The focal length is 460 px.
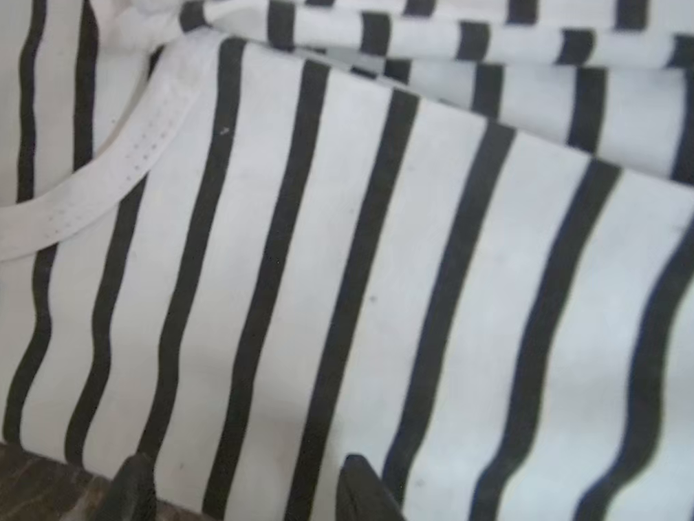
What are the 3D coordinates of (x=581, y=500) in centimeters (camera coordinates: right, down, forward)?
(4.6, 4.5, 11.3)

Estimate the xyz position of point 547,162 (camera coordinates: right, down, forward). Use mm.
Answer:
(38, -19, 101)

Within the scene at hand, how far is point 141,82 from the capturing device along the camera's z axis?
0.101 meters

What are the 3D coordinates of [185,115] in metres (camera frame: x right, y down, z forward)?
(-0.038, -0.032, 0.101)

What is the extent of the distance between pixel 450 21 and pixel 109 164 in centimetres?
8.1

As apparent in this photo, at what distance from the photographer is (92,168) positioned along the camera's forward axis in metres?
0.102

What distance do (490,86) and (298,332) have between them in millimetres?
64

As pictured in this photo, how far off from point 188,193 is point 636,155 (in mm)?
92

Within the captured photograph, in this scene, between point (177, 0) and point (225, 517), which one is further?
point (225, 517)

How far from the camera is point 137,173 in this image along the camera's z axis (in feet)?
0.337

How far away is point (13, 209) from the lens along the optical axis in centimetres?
10.4

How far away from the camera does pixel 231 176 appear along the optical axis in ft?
0.340

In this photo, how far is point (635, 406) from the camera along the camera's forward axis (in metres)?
0.108

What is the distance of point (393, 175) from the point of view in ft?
0.337

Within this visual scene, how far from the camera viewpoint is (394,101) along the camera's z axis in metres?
0.100

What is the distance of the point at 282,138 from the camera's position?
0.335 feet

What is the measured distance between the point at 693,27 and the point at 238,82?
3.39 inches

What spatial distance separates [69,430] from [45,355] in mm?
20

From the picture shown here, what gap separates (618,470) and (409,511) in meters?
0.042
